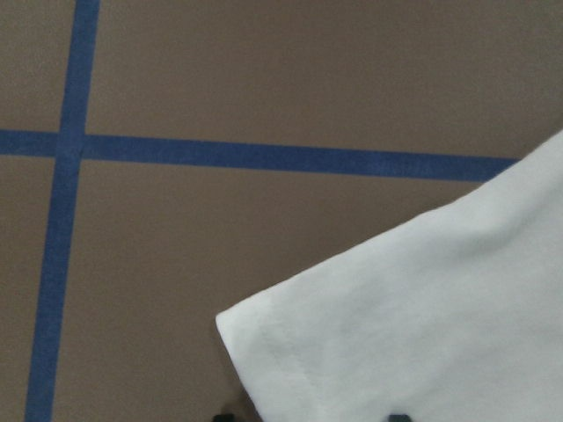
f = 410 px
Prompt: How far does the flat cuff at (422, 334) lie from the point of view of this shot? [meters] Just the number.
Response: 0.147

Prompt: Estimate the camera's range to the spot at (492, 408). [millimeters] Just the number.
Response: 144

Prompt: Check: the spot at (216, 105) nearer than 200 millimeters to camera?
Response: yep

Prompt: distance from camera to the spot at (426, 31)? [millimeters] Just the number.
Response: 161

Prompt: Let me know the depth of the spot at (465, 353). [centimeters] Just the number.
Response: 14.6

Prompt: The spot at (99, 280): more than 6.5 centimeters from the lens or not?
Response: yep

